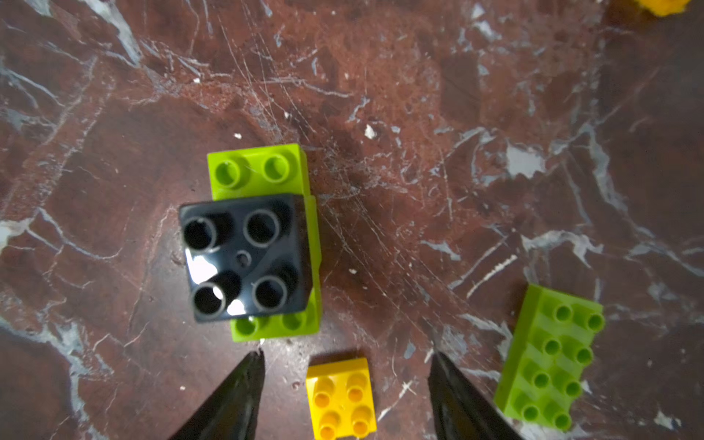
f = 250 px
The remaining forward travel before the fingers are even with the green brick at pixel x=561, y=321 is 0.022 meters.
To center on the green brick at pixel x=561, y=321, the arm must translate right.
